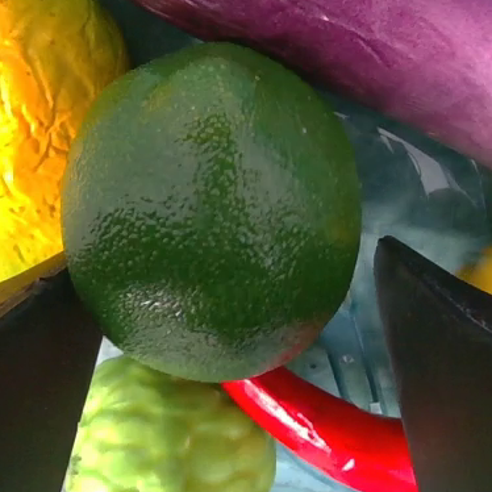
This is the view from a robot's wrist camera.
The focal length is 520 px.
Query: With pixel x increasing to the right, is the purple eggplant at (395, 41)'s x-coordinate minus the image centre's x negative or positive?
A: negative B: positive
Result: B: positive
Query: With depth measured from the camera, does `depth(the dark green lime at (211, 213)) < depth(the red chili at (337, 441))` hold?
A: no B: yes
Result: B: yes
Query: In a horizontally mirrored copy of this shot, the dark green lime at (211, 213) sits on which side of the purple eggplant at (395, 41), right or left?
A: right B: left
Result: A: right
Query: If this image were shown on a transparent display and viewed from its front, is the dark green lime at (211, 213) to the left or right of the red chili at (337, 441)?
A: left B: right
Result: A: left
